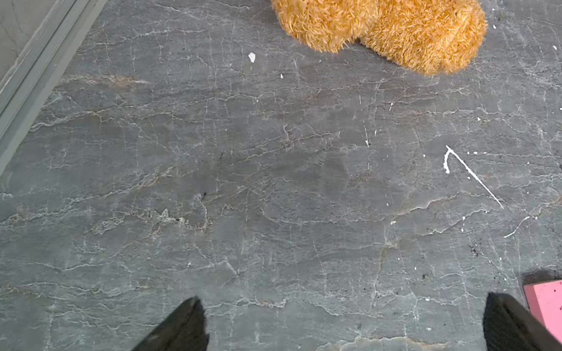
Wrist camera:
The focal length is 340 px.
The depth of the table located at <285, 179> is 29.3 centimetres.
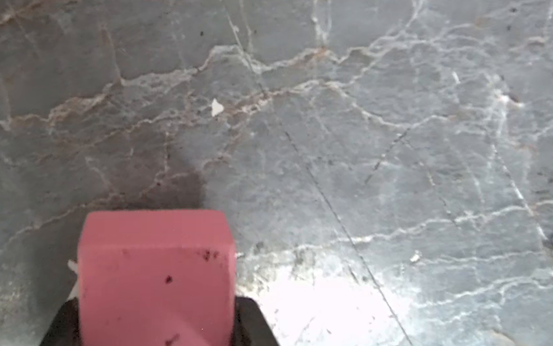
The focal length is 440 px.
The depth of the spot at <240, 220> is 10.3 centimetres.
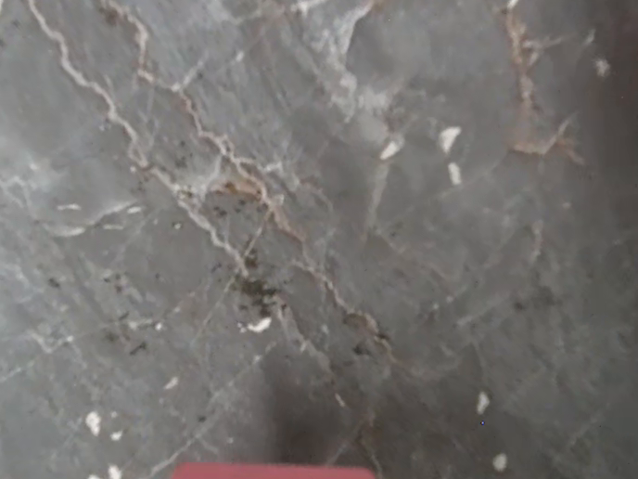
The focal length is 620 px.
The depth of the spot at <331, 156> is 10.8 centimetres.
